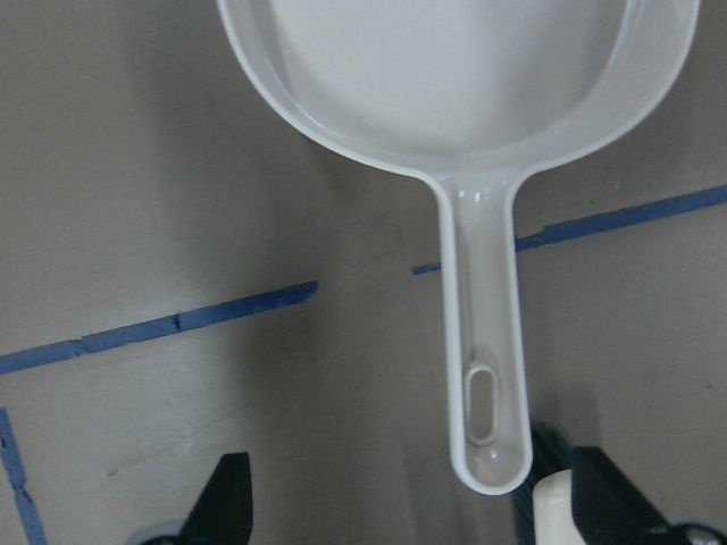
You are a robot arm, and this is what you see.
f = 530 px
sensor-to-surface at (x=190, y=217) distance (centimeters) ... 28
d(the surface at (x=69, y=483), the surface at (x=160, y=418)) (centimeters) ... 7
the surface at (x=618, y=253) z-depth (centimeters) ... 30
